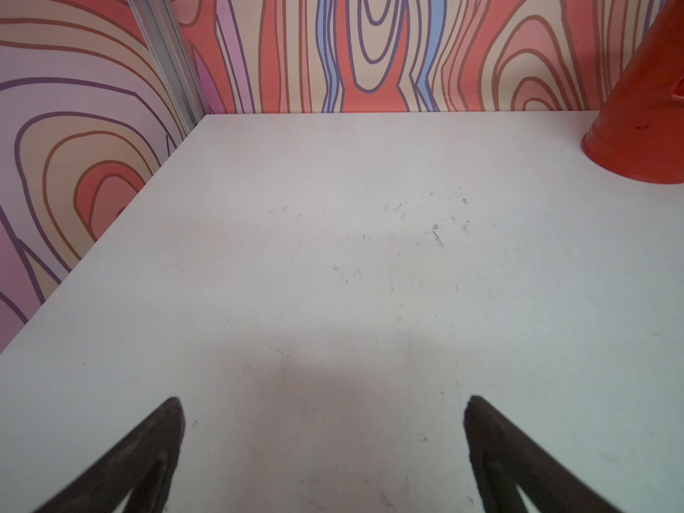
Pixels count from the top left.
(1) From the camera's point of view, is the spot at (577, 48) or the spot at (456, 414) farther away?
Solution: spot at (577, 48)
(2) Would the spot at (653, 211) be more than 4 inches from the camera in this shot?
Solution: yes
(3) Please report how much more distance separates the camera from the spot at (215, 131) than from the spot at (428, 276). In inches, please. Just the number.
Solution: 6.2
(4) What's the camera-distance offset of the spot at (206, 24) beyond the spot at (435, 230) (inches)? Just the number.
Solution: 4.6
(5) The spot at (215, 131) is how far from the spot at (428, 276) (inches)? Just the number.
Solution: 13.0
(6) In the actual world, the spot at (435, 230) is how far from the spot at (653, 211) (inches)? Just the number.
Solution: 6.8
